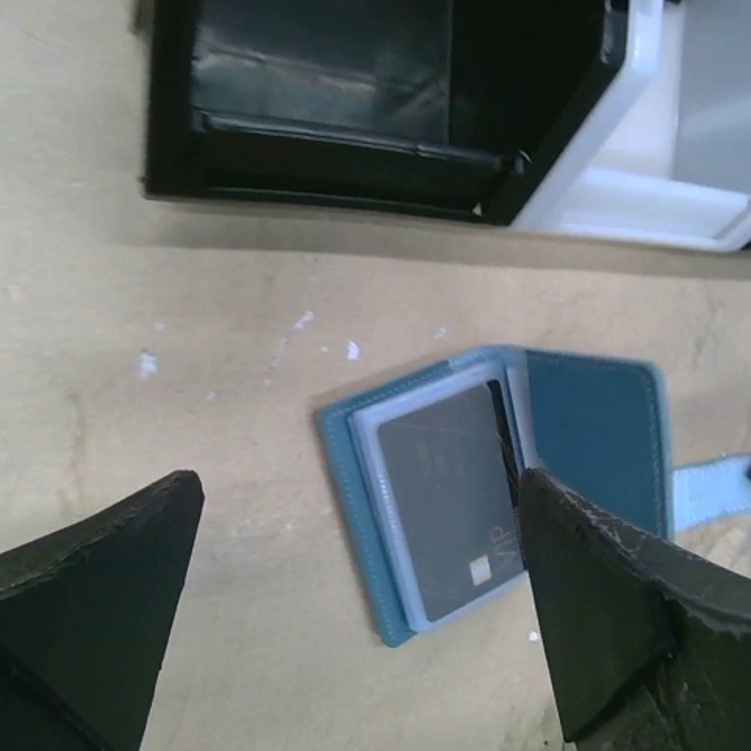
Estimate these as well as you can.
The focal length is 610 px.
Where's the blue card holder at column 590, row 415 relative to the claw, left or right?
right
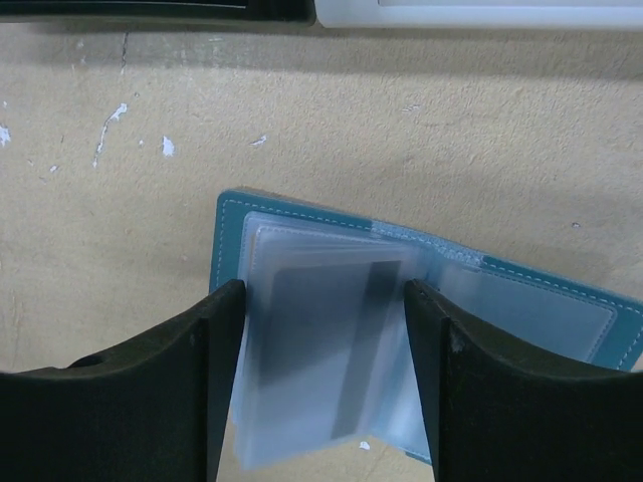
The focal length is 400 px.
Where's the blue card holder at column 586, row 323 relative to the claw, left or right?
right
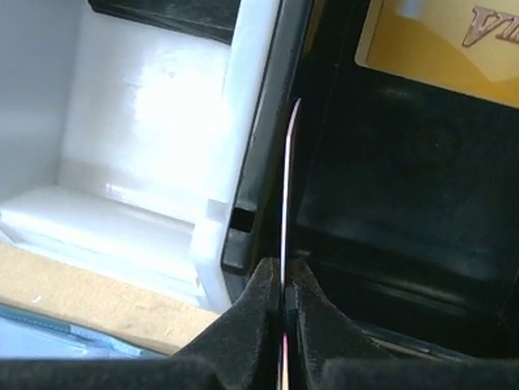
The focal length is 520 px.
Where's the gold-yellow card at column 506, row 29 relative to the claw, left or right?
right
